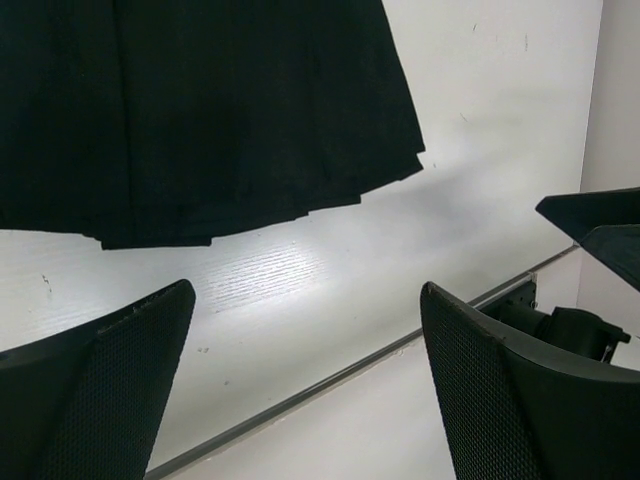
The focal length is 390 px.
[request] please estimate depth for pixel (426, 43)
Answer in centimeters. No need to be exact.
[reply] Approx. 39 cm.
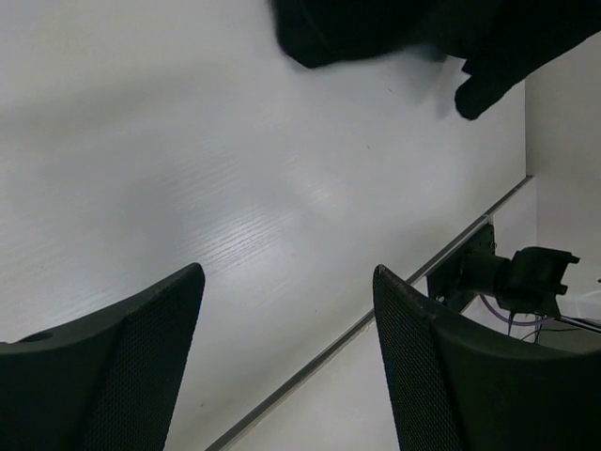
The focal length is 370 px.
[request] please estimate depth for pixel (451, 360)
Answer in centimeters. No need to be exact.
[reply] Approx. 7 cm.
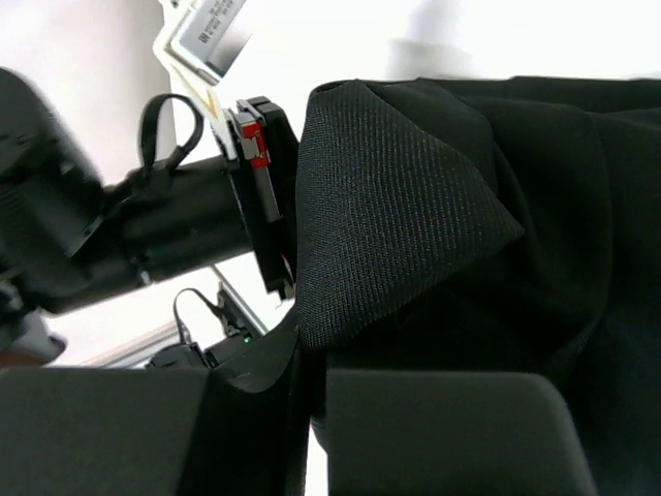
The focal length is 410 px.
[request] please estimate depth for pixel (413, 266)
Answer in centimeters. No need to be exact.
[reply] Approx. 8 cm.
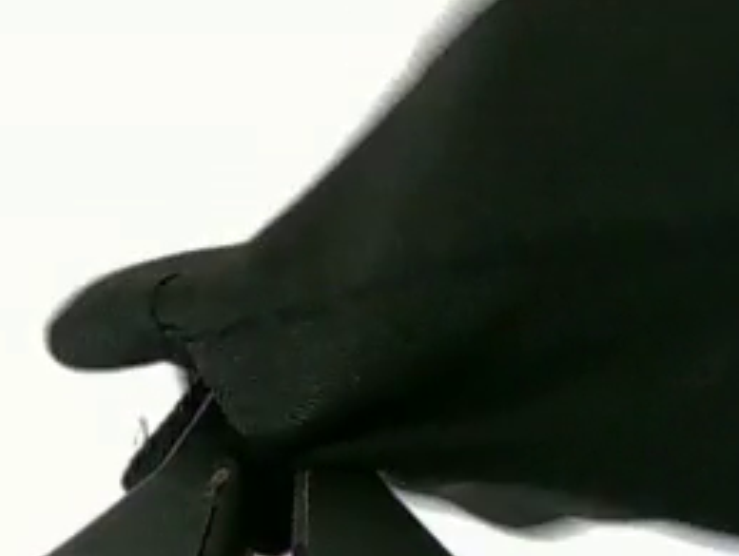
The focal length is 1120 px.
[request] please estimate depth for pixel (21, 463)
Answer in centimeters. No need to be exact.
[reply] Approx. 53 cm.
